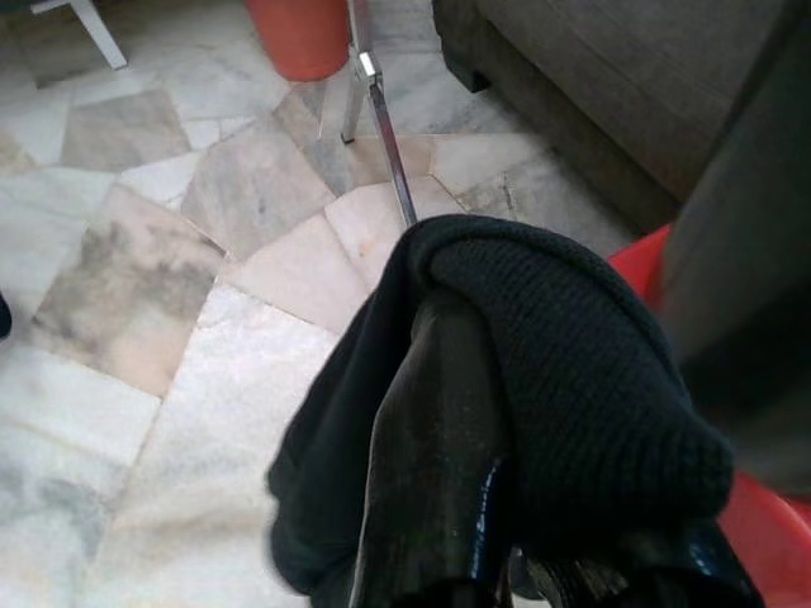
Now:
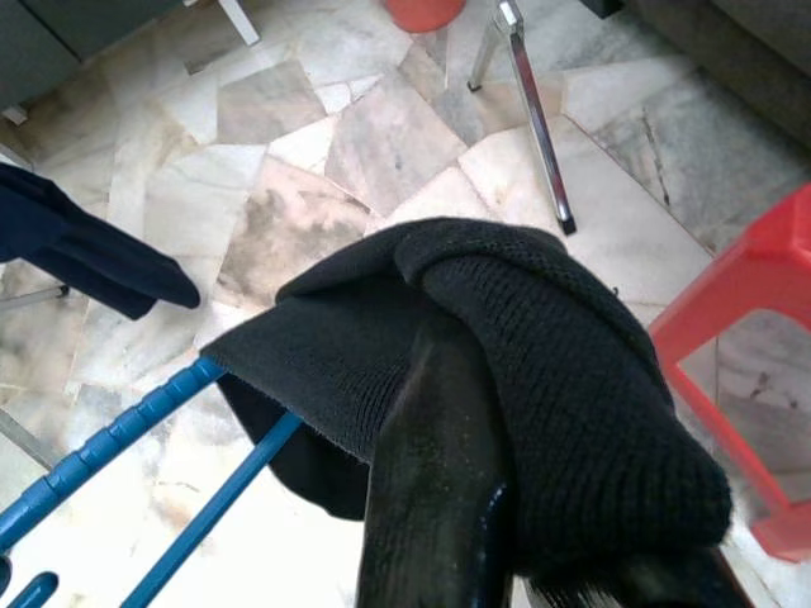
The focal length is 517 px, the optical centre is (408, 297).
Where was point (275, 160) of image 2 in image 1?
[125, 191]
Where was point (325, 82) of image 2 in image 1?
[193, 117]
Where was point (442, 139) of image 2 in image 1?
[310, 187]
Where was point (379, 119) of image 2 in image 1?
[247, 160]
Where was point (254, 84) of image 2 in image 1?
[113, 109]
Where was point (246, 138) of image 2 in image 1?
[95, 164]
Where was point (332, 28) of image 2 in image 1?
[208, 65]
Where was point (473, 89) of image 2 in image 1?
[346, 141]
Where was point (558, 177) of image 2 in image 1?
hidden
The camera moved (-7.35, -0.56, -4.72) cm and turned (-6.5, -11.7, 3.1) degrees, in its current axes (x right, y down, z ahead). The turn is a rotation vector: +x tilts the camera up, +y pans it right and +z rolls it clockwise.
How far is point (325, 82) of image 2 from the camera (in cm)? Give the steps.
Same point in image 1: (193, 117)
Lens distortion: small
Corrected for the turn = (193, 117) rotated by (6.5, 11.7, -3.1) degrees = (291, 71)
Disparity in x = 291 − 325 = -34 px
Pixels from centre = 291 − 408 = -117 px
Depth = (focal length × move right − pixels from centre × move ahead) ÷ disparity = (517 × (-7.35) − (-117) × (-4.72)) ÷ (-34) = (-3799.95 − 552.24) ÷ (-34) = -4352.19 ÷ (-34) = 128.0 cm
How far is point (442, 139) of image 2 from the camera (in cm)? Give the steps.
Same point in image 1: (310, 187)
Lens distortion: small
Corrected for the turn = (310, 187) rotated by (6.5, 11.7, -3.1) degrees = (408, 129)
Disparity in x = 408 − 442 = -34 px
Pixels from centre = 408 − 408 = 0 px
Depth = (focal length × move right − pixels from centre × move ahead) ÷ disparity = (517 × (-7.35) − 0 × (-4.72)) ÷ (-34) = (-3799.95 − 0) ÷ (-34) = -3799.95 ÷ (-34) = 111.8 cm
